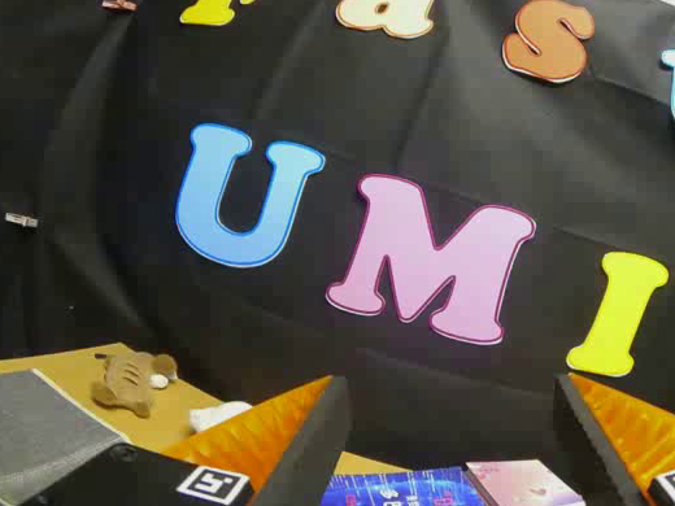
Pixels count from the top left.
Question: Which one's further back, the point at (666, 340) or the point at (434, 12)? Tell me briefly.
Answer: The point at (434, 12), by depth.

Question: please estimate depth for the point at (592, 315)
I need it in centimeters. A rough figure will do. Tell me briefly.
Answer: That's 74 cm.

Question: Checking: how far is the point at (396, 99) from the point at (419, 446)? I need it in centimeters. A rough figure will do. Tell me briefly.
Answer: Roughly 86 cm.

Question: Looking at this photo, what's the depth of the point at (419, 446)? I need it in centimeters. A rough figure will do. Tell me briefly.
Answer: Maybe 83 cm.

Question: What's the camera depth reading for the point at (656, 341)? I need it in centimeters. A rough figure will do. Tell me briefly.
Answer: 71 cm, roughly.

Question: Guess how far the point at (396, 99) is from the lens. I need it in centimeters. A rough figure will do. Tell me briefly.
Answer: Around 84 cm.

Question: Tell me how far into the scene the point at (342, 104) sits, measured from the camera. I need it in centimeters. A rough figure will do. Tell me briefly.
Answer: It's about 87 cm away.

